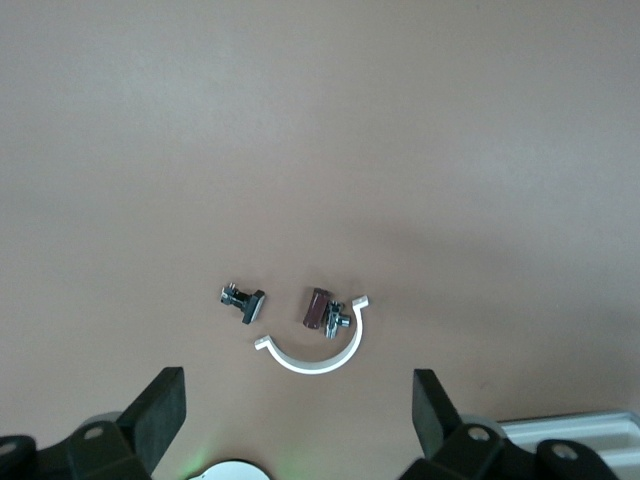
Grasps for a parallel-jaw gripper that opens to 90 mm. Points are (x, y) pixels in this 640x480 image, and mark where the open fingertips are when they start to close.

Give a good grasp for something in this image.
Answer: [[242, 284], [246, 326]]

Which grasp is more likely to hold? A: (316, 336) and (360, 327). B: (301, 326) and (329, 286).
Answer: B

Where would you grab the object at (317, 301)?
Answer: [[320, 337], [324, 286]]

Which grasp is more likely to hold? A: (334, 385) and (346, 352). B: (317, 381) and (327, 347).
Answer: B

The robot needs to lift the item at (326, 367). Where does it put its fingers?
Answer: [[325, 349], [342, 372]]

